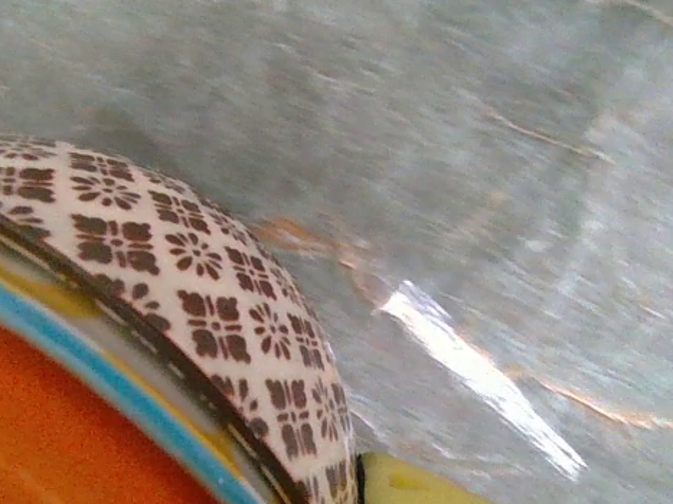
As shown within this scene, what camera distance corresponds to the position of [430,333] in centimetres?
12.5

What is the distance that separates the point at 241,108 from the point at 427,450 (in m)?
0.09

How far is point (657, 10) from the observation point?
0.09 metres

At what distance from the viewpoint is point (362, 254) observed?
0.12 meters

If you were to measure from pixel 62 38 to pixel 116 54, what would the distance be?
0.01m

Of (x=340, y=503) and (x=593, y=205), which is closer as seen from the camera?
(x=340, y=503)

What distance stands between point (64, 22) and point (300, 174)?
0.182ft

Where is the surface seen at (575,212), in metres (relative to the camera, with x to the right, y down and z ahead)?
(0.044, -0.007, 0.107)

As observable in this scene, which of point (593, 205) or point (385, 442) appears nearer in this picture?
point (593, 205)

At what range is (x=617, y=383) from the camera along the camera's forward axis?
0.12 meters

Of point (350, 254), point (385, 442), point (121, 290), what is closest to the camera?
point (121, 290)

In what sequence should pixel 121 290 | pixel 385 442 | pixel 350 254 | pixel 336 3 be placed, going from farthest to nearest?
pixel 385 442, pixel 350 254, pixel 336 3, pixel 121 290

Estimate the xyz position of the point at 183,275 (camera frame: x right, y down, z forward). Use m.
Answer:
(-0.017, 0.003, 0.061)

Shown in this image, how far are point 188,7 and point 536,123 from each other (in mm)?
66

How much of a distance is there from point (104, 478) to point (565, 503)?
0.421 feet

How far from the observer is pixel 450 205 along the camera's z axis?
0.366 feet

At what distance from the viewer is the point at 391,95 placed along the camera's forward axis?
0.10m

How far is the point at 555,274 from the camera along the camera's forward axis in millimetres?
113

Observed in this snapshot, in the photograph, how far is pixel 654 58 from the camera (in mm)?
94

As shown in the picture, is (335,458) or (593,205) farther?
(593,205)

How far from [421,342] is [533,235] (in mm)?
34

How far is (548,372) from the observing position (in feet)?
0.41

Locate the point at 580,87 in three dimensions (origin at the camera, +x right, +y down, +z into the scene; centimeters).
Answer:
(4.0, -2.7, 9.8)
